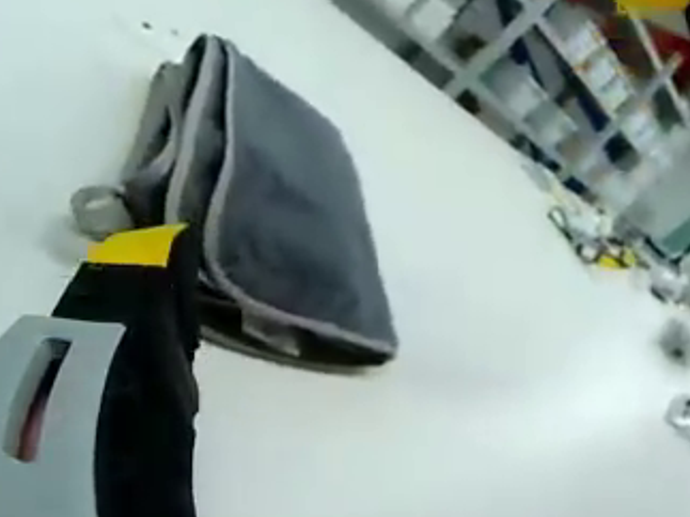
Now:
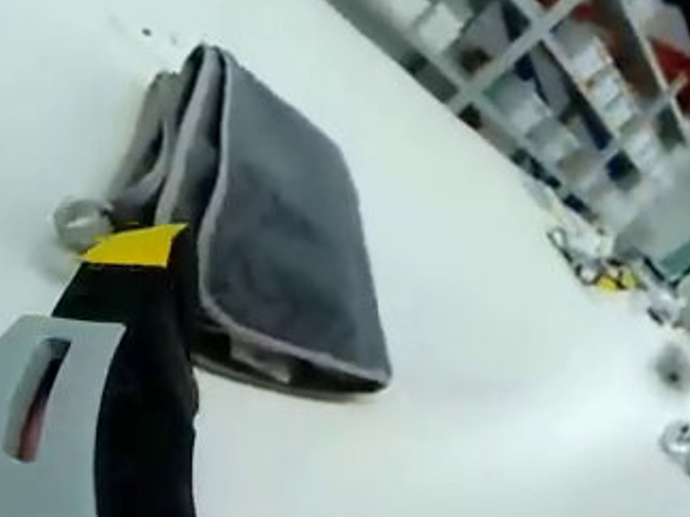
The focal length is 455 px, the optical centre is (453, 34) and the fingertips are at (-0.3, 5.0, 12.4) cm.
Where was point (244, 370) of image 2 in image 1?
[254, 345]
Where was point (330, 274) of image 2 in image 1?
[333, 249]
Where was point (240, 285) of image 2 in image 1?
[248, 258]
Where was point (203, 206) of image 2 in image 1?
[212, 186]
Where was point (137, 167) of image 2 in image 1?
[147, 151]
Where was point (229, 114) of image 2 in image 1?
[233, 100]
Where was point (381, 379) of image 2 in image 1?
[387, 350]
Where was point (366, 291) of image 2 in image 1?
[369, 265]
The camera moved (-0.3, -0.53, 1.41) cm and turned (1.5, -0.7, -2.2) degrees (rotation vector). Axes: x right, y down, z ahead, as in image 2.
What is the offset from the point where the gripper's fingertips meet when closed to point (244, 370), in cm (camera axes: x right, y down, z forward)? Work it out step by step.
In image 1: (254, 345)
Lens distortion: too large to triangulate
Depth ≈ 16.5 cm
Right of the camera ≈ -10.6 cm
Down from the camera ≈ 17.1 cm
From the fingertips = (right, down, depth) - fingertips = (-10.6, 17.1, 16.5) - (-0.3, 5.0, 12.4) = (-10.3, 12.1, 4.1) cm
Between the fingers? no
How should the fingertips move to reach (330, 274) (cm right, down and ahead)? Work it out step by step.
In image 1: (333, 249)
Lens distortion: too large to triangulate
Depth ≈ 22.9 cm
Right of the camera ≈ -7.1 cm
Down from the camera ≈ 13.8 cm
From the fingertips = (right, down, depth) - fingertips = (-7.1, 13.8, 22.9) - (-0.3, 5.0, 12.4) = (-6.8, 8.8, 10.5) cm
Between the fingers? no
